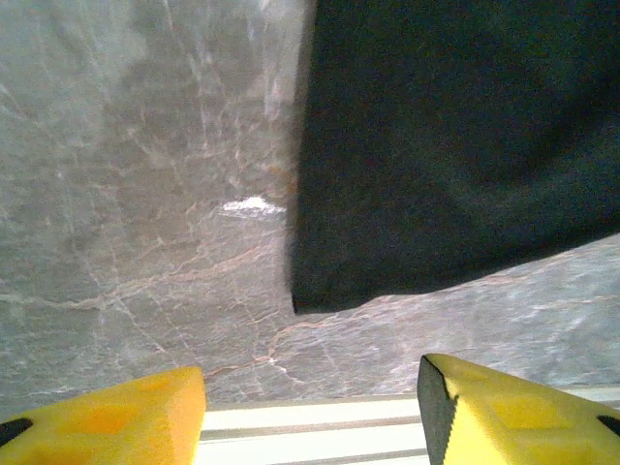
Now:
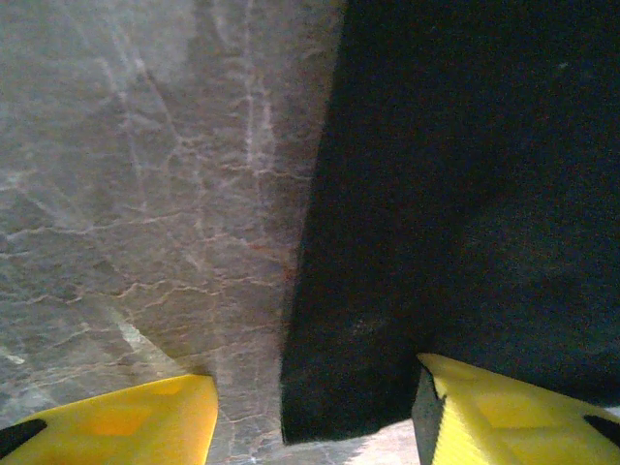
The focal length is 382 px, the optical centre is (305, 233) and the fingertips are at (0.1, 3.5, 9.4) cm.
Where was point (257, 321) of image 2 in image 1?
[272, 226]
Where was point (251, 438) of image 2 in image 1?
[270, 337]
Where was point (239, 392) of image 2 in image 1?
[261, 292]
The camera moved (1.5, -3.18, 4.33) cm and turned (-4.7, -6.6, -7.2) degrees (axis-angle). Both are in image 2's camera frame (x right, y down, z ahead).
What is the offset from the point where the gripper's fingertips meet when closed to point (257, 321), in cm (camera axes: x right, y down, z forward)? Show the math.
Match in image 1: (272, 226)
Lens distortion: small
Without the rotation = (272, 226) rotated by (4.7, 6.6, 7.2) degrees = (319, 193)
Shift in y = 193 - 321 = -128 px
Pixels from centre = 193 - 233 = -40 px
Depth = (focal length · move down - pixels from centre · move ahead) / shift = (382 · (-3.18) - (-40) · 4.33) / (-128) = (-1214.76 - (-173.2)) / (-128) = -1041.56 / (-128) = 8.1 cm
Right of the camera = (x - centre x) · depth / focal length = (257 - 305) · 8.1 / 382 = -1.0 cm
Down from the camera = (y - centre y) · depth / focal length = (321 - 233) · 8.1 / 382 = 1.9 cm
Offset = (right, down, depth) - fingertips = (-1.0, 1.9, 8.1) - (0.1, 3.5, 9.4) = (-1.1, -1.6, -1.3) cm
Between the fingers? no
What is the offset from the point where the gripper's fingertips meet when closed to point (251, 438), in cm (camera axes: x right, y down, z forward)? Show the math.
Match in image 1: (270, 337)
Lens distortion: small
Without the rotation = (270, 337) rotated by (4.7, 6.6, 7.2) degrees = (304, 301)
Shift in y = 301 - 438 = -137 px
Pixels from centre = 301 - 233 = 68 px
Depth = (focal length · move down - pixels from centre · move ahead) / shift = (382 · (-3.18) - 68 · 4.33) / (-137) = (-1214.76 - 294.44) / (-137) = -1509.2 / (-137) = 11.0 cm
Right of the camera = (x - centre x) · depth / focal length = (251 - 305) · 11.0 / 382 = -1.6 cm
Down from the camera = (y - centre y) · depth / focal length = (438 - 233) · 11.0 / 382 = 5.9 cm
Offset = (right, down, depth) - fingertips = (-1.6, 5.9, 11.0) - (0.1, 3.5, 9.4) = (-1.7, 2.4, 1.6) cm
Between the fingers? no
